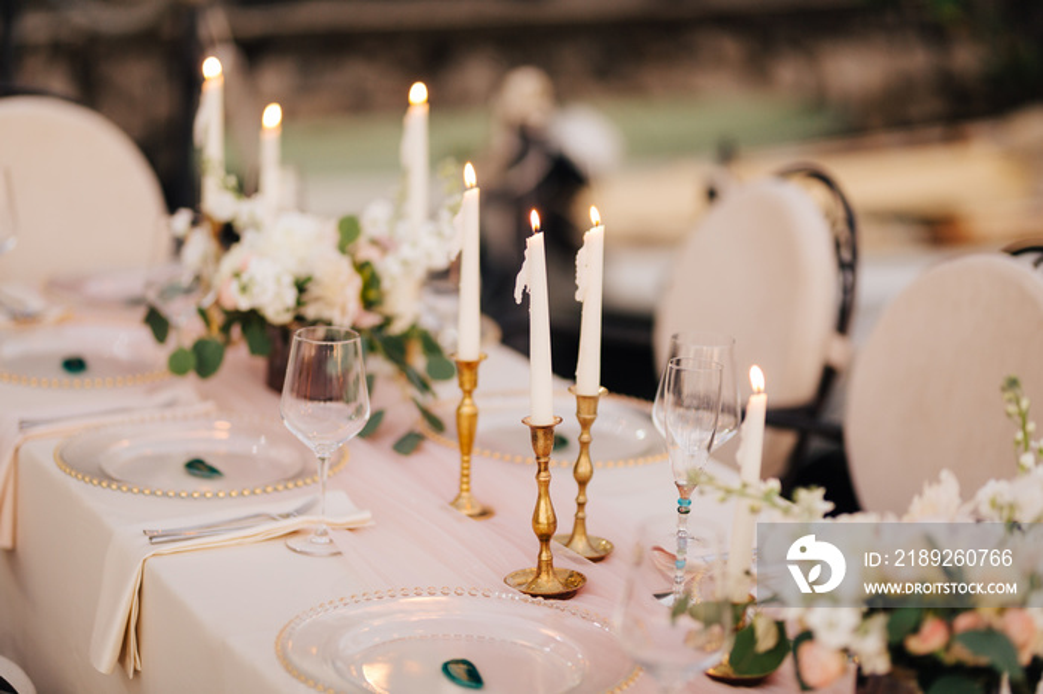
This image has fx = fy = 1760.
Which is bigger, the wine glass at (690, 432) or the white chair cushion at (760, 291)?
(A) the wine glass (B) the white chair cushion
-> B
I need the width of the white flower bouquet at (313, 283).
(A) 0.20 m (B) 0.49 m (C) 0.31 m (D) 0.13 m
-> C
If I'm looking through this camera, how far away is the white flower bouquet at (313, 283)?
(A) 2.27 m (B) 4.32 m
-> A
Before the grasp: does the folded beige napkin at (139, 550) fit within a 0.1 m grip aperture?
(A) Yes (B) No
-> B
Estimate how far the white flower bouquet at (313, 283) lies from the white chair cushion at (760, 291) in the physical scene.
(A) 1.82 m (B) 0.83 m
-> B
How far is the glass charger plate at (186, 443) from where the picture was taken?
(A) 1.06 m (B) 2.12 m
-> B
